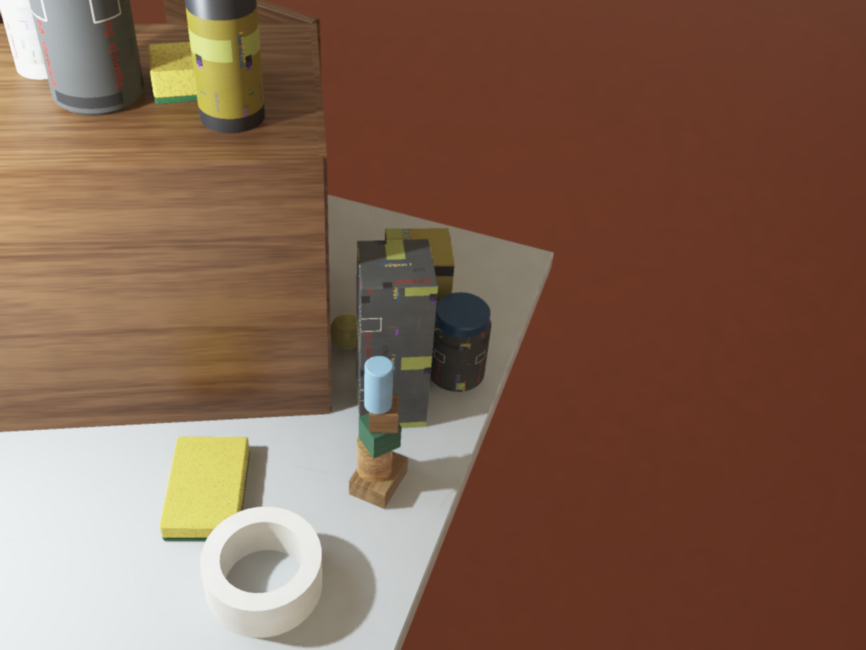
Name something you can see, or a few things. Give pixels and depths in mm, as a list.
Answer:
- ball [344,331]: 1106 mm
- sponge [204,486]: 949 mm

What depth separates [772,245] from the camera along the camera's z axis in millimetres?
2590

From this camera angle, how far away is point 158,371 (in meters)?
0.981

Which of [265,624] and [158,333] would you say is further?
[158,333]

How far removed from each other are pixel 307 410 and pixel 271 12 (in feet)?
1.435

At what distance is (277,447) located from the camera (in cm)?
102.2

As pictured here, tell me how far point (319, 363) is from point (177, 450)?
0.171 metres

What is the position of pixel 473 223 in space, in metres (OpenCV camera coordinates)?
(0.110, -0.279, 2.584)

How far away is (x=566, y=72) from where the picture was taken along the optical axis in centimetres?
322.4

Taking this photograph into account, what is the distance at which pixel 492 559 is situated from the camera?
181.9cm

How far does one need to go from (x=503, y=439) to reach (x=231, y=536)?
1.203 meters

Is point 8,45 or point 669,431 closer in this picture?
point 8,45

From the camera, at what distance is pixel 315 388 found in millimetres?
1028

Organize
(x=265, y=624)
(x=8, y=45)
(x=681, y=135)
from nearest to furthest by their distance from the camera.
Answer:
(x=265, y=624), (x=8, y=45), (x=681, y=135)

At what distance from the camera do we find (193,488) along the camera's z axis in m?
0.946

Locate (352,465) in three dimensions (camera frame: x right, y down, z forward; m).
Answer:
(-0.086, 0.150, 1.011)

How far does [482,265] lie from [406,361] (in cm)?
32.4

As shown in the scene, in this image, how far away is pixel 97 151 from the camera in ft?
2.671
